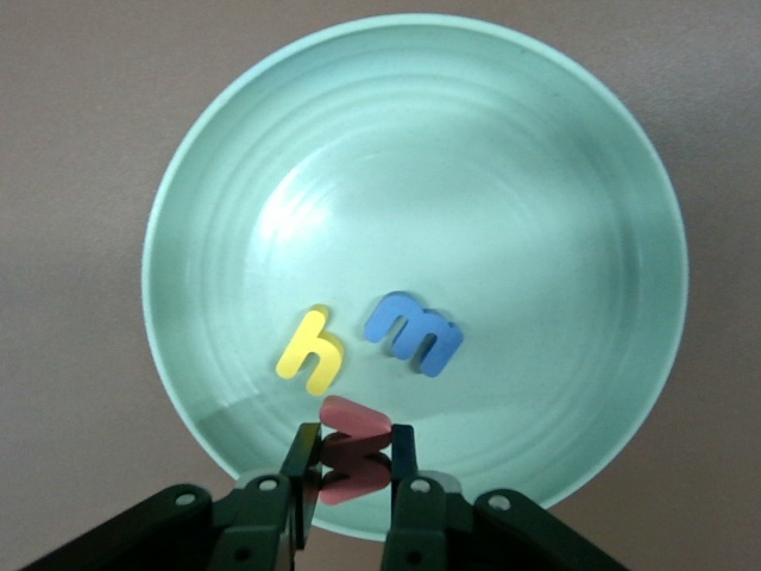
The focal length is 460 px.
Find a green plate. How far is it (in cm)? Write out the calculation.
Pixel: (432, 157)
Edges: (149, 226), (686, 280)
Size in pixels = sqrt((686 - 149)**2 + (280 - 226)**2) = 540 px
Actual size ~ 19.3 cm
Depth = focal length * actual size / size in pixels = 460 * 19.3 / 540 = 16.4 cm
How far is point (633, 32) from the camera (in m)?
0.171
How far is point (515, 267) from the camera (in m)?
0.186
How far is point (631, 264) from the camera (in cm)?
17.4
